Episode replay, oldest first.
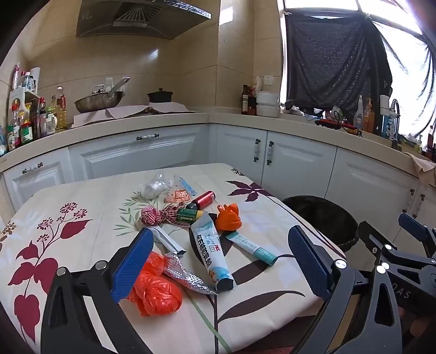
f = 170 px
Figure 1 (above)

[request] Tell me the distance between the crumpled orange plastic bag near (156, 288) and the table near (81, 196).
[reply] Approximately 386mm
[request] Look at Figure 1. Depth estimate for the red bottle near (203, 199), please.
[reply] Approximately 330mm
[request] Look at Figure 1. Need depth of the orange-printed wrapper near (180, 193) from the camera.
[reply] Approximately 371mm
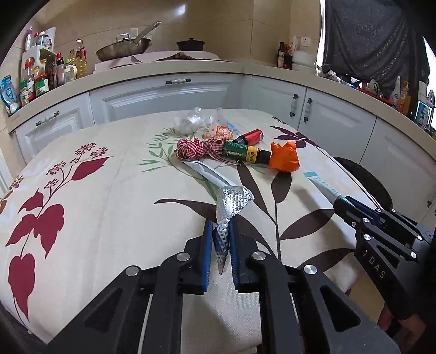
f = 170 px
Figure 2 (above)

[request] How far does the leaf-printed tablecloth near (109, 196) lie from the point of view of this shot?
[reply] Approximately 171mm
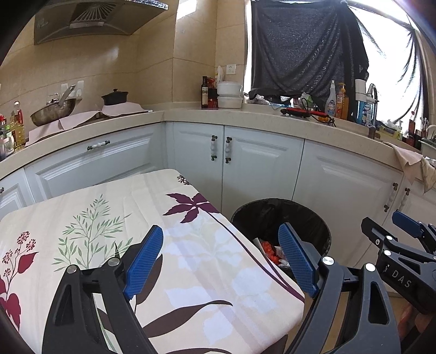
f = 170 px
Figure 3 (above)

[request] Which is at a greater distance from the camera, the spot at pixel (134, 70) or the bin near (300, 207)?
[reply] The spot at pixel (134, 70)
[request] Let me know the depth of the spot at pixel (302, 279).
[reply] Approximately 70mm
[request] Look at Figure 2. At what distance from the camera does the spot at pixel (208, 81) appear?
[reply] Approximately 729mm
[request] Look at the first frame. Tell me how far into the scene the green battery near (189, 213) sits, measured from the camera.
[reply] Approximately 284mm
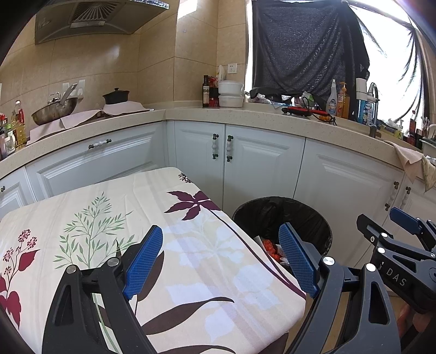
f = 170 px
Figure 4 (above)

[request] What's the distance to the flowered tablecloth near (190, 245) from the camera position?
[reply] Approximately 248mm
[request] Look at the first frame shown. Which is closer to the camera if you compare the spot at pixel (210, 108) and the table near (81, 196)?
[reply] The table near (81, 196)
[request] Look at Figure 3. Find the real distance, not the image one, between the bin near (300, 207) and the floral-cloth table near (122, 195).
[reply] Approximately 509mm
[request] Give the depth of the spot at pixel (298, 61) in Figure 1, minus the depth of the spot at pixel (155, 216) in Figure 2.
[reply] 838mm
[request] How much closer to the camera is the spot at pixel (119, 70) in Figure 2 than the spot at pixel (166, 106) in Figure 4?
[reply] 554mm
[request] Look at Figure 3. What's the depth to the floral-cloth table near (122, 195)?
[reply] Approximately 371mm
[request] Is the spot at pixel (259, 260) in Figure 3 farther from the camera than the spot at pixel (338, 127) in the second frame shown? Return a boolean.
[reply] False
